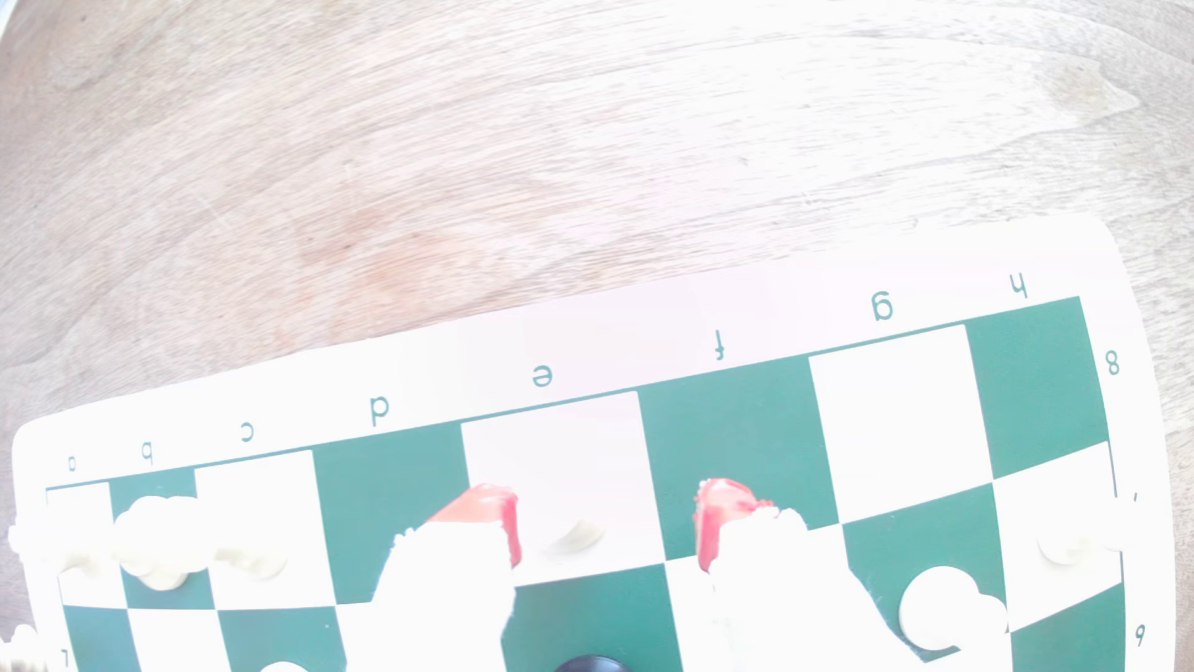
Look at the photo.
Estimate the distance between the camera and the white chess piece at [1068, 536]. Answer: The depth is 147 millimeters.
